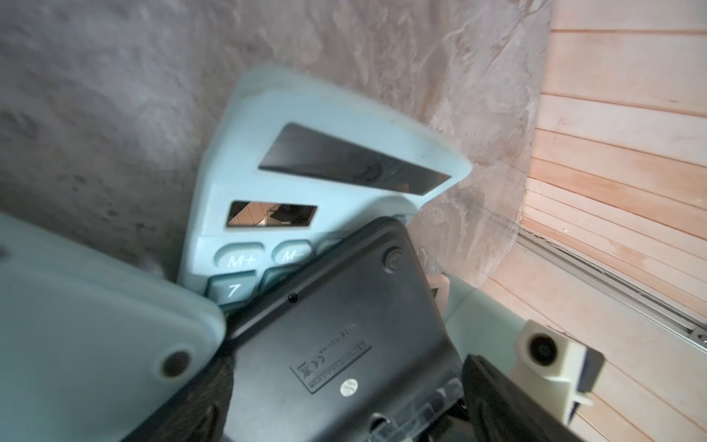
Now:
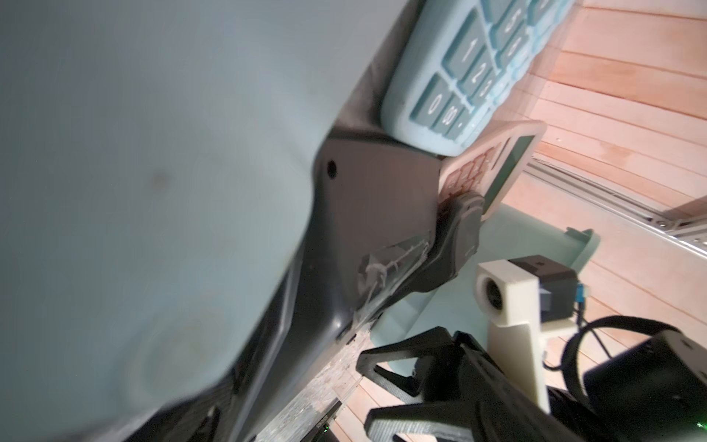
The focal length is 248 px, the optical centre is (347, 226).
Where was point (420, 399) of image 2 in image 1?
out of view
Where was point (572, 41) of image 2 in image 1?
[543, 153]
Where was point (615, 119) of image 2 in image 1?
[616, 224]
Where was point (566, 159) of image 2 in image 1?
[580, 248]
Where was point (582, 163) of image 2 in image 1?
[598, 255]
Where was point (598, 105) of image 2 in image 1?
[594, 209]
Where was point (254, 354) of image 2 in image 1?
moved
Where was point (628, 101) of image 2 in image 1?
[623, 211]
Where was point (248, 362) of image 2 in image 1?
moved
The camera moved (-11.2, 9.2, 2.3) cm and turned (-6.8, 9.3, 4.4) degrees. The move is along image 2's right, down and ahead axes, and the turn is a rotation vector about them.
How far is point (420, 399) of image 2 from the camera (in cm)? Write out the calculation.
In image 1: out of view, so can't triangulate
Estimated depth ≈ 19.0 cm
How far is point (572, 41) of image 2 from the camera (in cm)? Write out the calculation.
In image 1: (543, 153)
Lens distortion: small, but non-square pixels can throw off triangulation
Estimated depth ≈ 37.0 cm
